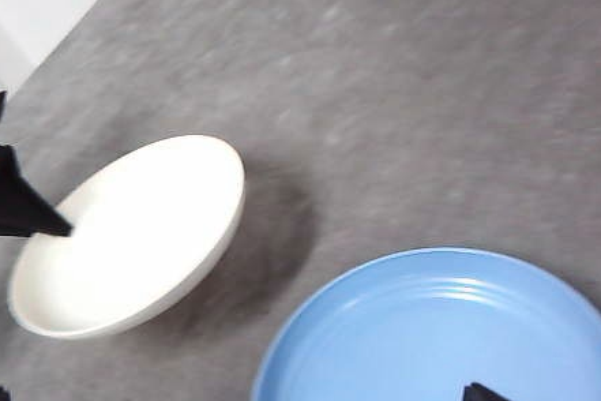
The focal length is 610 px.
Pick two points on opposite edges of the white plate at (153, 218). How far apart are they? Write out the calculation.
Physical size ≈ 19.5 cm
Edges: (17, 322), (240, 163)
Size in the image = √((240 - 17)² + (322 - 163)²) = 274 px
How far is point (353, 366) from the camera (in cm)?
37.4
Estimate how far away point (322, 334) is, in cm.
39.0
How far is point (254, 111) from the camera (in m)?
0.582
